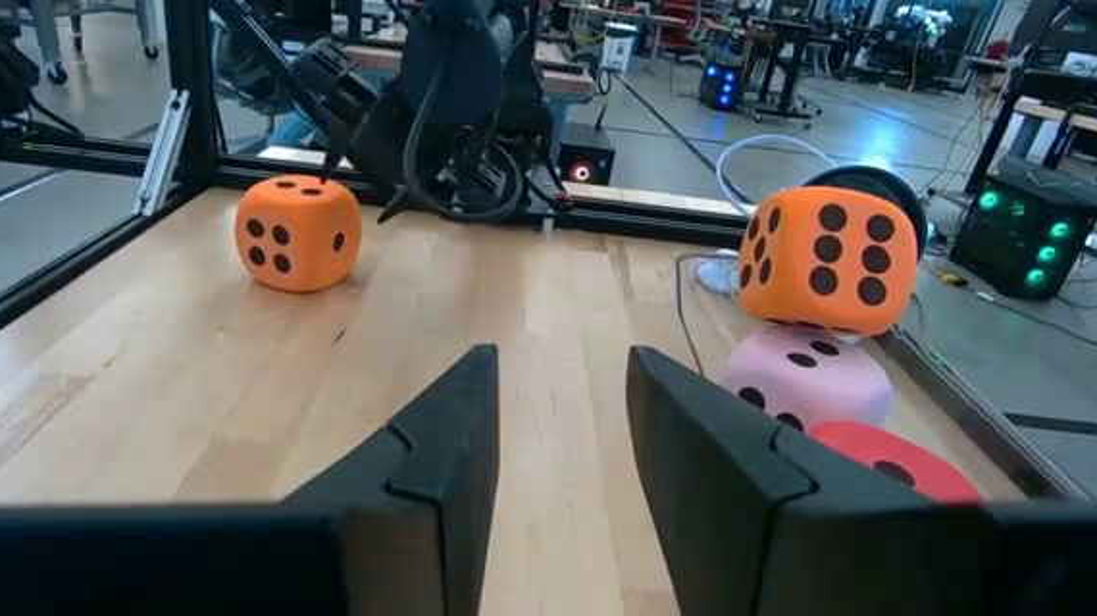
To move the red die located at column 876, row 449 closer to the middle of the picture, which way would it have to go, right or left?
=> left
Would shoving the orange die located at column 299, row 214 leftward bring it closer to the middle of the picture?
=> no
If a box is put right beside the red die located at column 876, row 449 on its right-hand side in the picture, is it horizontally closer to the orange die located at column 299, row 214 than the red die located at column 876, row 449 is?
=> no
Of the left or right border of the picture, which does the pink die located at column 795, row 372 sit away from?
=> left
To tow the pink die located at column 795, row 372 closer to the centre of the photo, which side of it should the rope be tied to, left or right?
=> left
